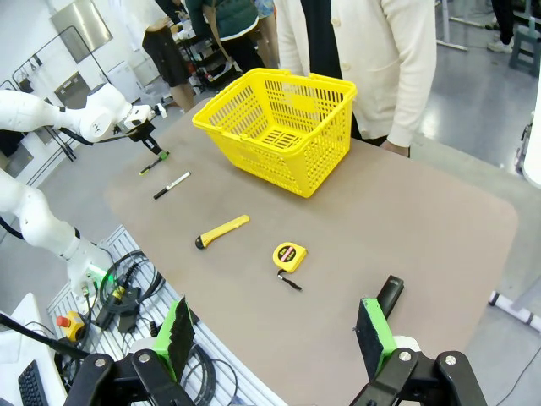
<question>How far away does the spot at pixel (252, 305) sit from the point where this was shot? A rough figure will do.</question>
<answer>60 cm</answer>
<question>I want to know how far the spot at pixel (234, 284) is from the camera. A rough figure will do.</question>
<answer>64 cm</answer>
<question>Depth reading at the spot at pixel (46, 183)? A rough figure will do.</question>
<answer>353 cm</answer>
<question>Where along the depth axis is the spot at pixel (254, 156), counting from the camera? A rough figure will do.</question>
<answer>69 cm</answer>
